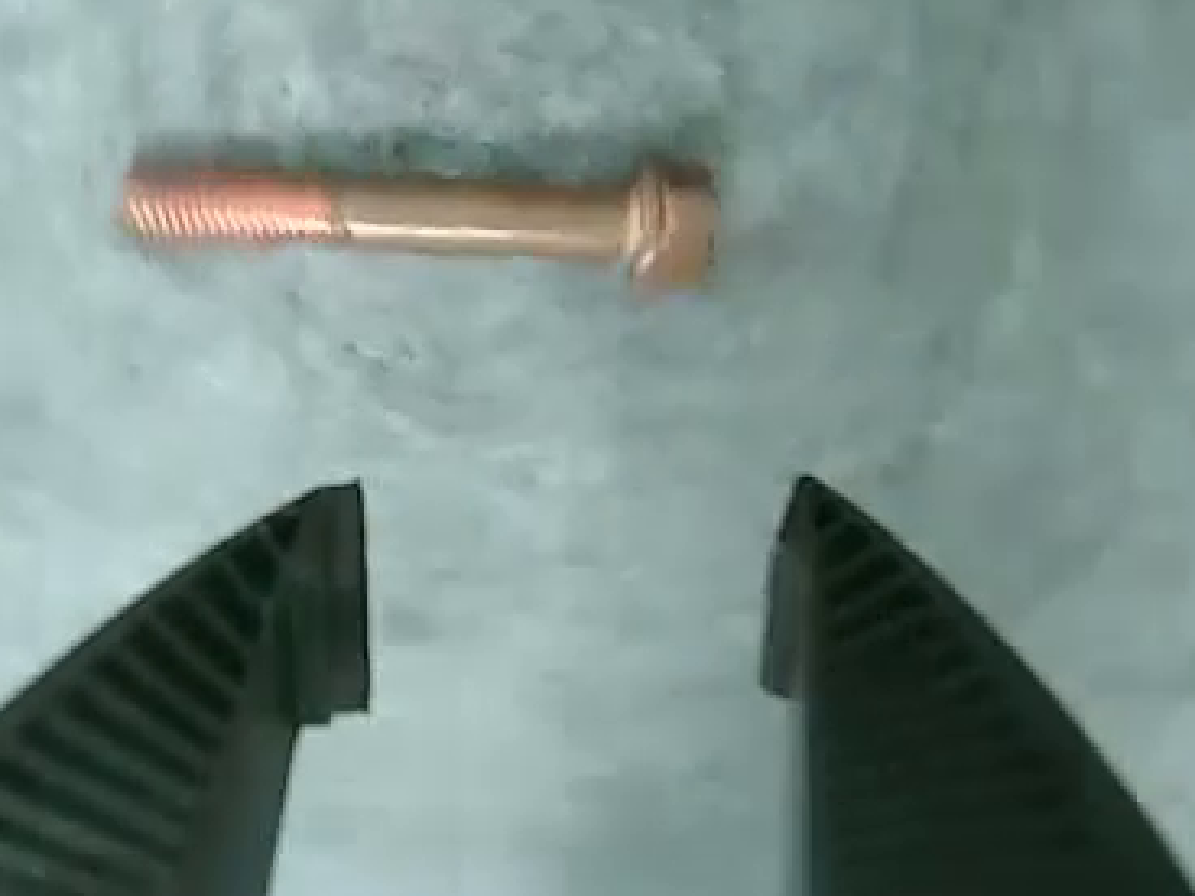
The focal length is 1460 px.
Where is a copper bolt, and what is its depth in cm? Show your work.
Position in the image: (644, 225)
Edge pixels: (125, 227), (716, 227)
Span in the image = 716 - 125 = 591 px
Real span ~ 7.8 cm
Depth = focal length * real span / span in the image = 1460 * 7.8 / 591 = 19.3 cm
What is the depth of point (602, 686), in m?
0.225
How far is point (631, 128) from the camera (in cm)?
18.9
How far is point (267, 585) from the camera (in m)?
0.117
